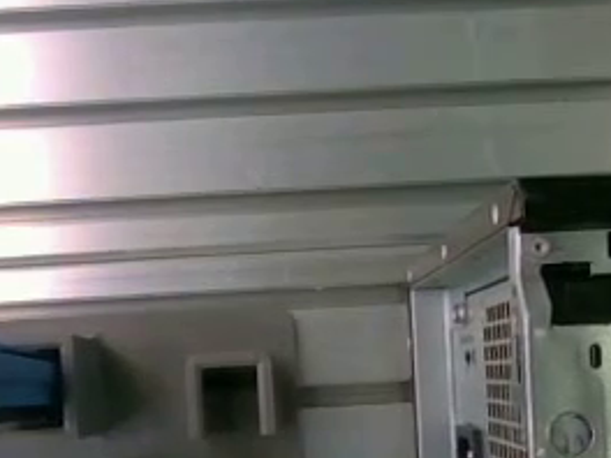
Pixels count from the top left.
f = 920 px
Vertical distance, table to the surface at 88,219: 0 millimeters
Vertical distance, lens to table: 367 millimeters
